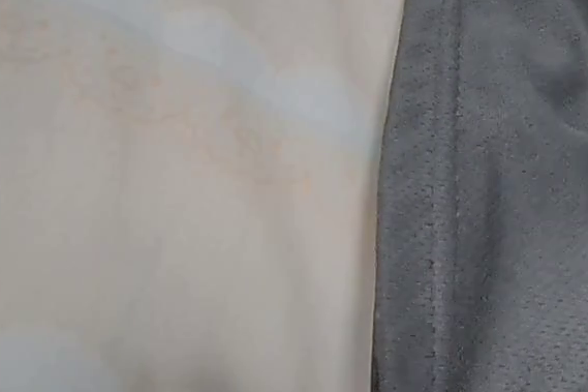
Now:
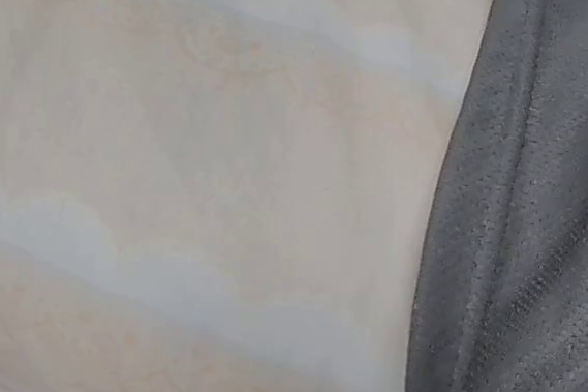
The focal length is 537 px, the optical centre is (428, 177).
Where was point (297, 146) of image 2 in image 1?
[63, 149]
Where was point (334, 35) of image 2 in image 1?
[137, 17]
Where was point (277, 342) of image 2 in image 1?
[16, 383]
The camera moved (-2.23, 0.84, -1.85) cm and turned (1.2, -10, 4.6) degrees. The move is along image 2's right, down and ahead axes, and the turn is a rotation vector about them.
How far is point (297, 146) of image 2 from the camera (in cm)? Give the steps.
Match in image 1: (63, 149)
Lens distortion: too large to triangulate
Depth by eye ~ 11.6 cm
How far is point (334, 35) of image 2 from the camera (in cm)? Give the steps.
Match in image 1: (137, 17)
Lens distortion: too large to triangulate
Depth by eye ~ 13.5 cm
